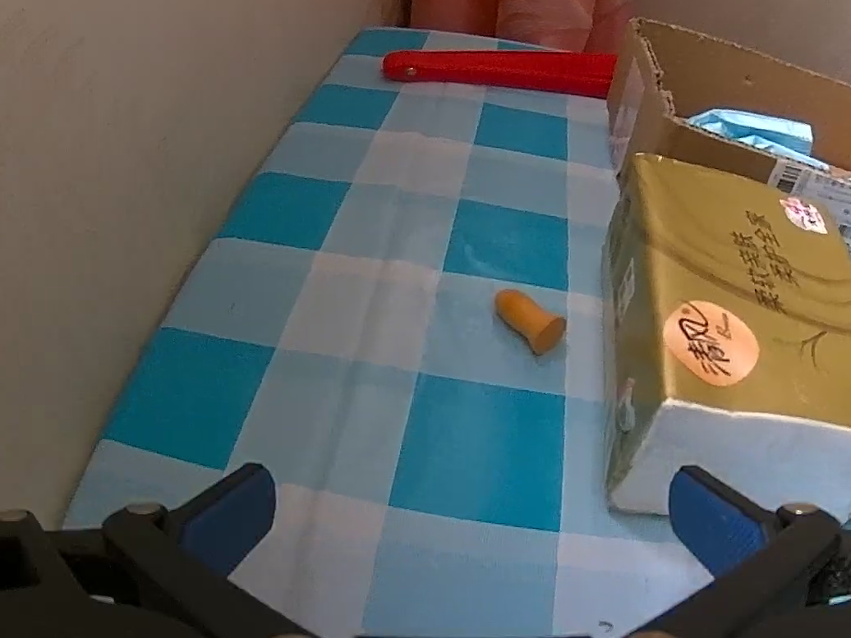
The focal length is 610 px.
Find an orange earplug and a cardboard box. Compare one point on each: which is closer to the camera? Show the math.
Orange earplug: pixel (540, 328), depth ≈ 23.7 cm
Cardboard box: pixel (645, 90), depth ≈ 28.8 cm
Depths: 23.7 < 28.8
Closer: orange earplug
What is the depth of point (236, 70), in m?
0.259
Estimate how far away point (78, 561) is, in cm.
7.5
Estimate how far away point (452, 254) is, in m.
0.276
